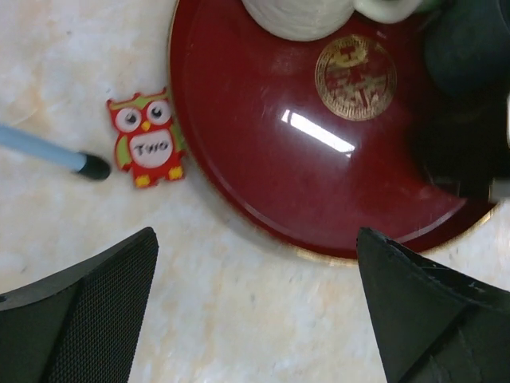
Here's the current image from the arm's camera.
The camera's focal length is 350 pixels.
The forward distance from the fingertips along the gripper's pointing direction to the red owl card at column 148, row 151 is 10cm.
The side of the gripper that the red owl card at column 148, row 151 is on is the left.
Horizontally, the red tray at column 299, row 112 is offset from the gripper to the right.
